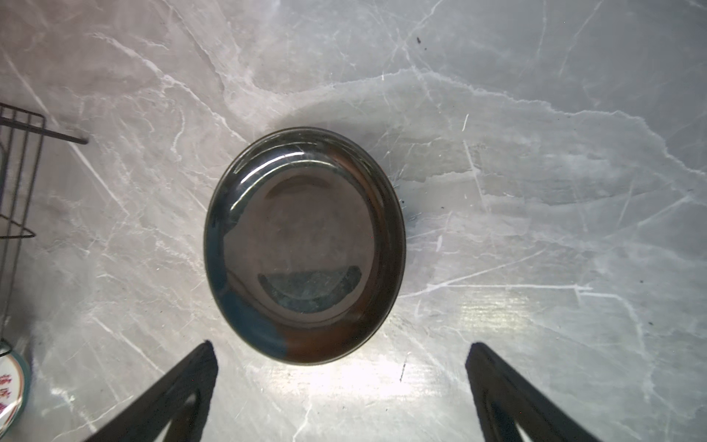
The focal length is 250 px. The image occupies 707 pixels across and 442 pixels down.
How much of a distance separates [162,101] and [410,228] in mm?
269

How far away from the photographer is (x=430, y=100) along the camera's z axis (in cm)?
18.6

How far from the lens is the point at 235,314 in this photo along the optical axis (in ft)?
0.602

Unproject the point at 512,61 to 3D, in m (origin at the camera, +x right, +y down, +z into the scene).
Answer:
(0.117, -0.099, 0.172)

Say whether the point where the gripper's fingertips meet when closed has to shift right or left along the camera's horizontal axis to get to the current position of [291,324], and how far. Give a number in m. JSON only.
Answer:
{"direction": "left", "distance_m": 0.037}

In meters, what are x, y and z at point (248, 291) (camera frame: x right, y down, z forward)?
(-0.074, 0.056, 0.189)

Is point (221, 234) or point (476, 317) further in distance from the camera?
point (221, 234)

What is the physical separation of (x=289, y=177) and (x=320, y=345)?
112 millimetres

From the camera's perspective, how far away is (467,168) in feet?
0.584

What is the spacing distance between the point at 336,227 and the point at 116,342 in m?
0.272

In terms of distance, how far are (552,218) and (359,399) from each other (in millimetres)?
186

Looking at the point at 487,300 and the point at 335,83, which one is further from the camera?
the point at 335,83

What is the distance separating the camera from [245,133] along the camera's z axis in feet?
0.741

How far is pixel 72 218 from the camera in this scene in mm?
281

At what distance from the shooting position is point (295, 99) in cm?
21.4

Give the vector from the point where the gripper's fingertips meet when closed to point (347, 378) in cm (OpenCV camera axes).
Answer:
(0.3, 7.2, 10.2)

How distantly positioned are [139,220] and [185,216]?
5.8 cm

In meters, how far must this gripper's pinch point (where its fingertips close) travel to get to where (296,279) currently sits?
0.099

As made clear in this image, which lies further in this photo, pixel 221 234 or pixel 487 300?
pixel 221 234

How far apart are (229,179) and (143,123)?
151mm

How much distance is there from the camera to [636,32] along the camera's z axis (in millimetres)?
155

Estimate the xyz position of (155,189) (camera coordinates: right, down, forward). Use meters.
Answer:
(-0.193, -0.024, 0.251)

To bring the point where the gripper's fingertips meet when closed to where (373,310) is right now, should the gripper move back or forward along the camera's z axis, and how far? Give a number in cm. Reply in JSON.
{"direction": "forward", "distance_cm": 6.3}

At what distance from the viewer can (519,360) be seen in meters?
0.166

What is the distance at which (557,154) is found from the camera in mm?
164
